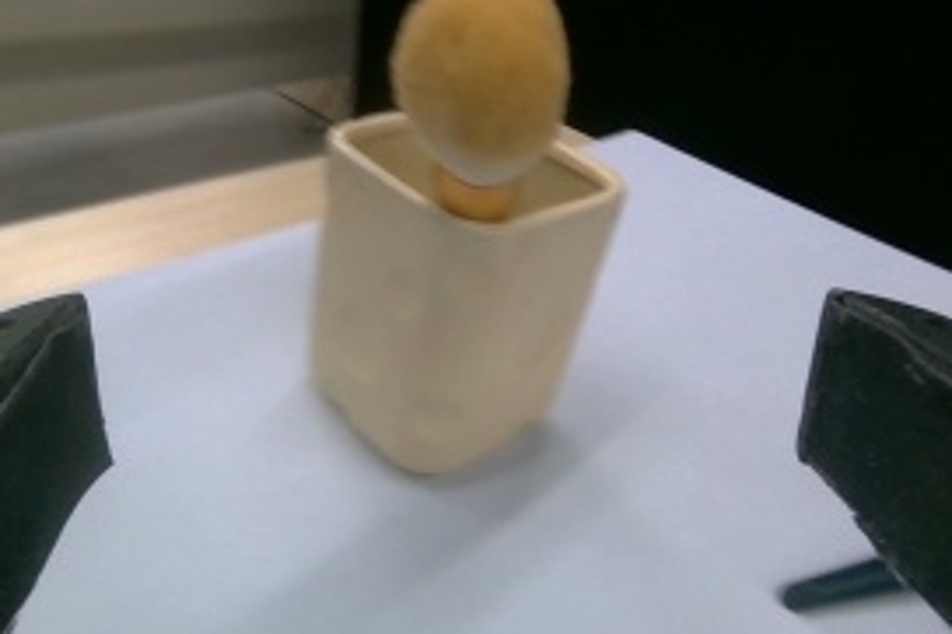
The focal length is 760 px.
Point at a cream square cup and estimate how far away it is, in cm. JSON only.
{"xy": [449, 295], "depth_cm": 22.9}
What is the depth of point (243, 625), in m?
0.222
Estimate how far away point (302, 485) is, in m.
0.268
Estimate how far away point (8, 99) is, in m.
1.361
